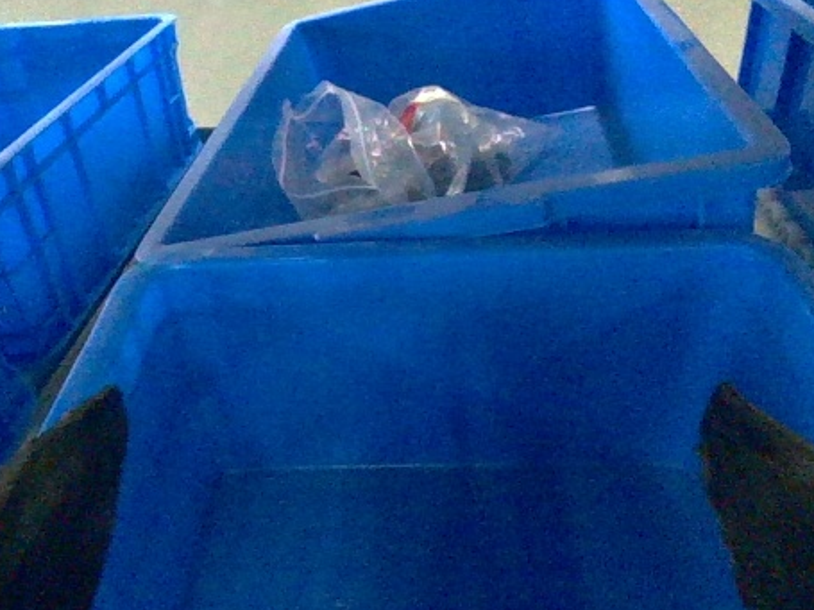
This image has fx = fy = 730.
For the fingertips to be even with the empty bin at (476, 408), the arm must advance 9.4 in.
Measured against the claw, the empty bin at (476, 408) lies right.
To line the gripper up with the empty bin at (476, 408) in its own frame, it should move 2.5 in to the right and 8.2 in down.
